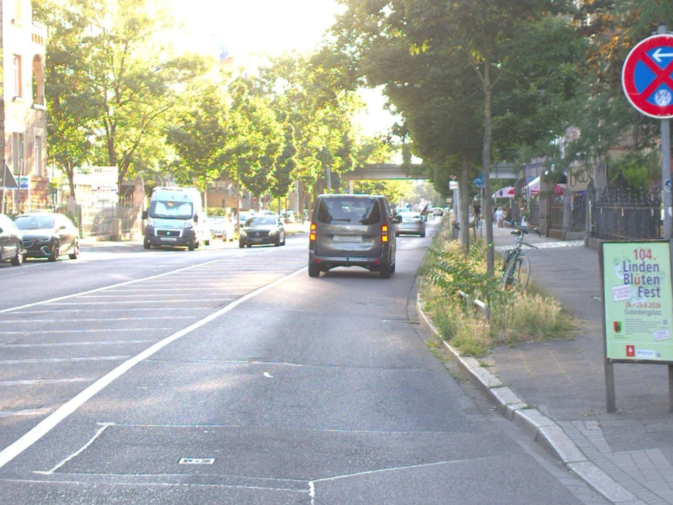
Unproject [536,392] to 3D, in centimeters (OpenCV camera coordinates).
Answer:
(177, 123, 1594)

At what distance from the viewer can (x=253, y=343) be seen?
22068 millimetres

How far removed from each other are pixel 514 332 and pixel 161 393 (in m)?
5.65

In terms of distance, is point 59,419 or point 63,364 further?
point 63,364

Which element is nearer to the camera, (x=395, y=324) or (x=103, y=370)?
(x=103, y=370)

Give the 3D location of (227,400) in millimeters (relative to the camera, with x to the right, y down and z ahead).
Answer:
(-934, 1269, 15526)

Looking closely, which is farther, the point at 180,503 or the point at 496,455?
the point at 496,455

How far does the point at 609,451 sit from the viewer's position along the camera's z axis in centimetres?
1227

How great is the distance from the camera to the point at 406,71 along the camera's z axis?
124 ft

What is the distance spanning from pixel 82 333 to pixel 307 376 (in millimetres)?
6134

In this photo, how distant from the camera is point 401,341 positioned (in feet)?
76.9

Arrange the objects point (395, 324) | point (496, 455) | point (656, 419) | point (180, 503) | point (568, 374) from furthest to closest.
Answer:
1. point (395, 324)
2. point (568, 374)
3. point (656, 419)
4. point (496, 455)
5. point (180, 503)

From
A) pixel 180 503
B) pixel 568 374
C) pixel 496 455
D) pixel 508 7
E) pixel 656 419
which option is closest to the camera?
pixel 180 503

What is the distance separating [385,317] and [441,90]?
11.0 meters

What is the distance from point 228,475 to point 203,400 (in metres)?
4.05

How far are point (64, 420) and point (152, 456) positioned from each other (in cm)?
197

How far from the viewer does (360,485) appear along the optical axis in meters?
11.0

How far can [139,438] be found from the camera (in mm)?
12961

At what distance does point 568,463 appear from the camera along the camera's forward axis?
39.1 ft

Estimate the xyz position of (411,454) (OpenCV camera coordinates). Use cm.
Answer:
(52, 139, 1245)

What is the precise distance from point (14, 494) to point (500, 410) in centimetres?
635

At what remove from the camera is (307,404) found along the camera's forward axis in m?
15.4

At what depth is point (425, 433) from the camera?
1373cm
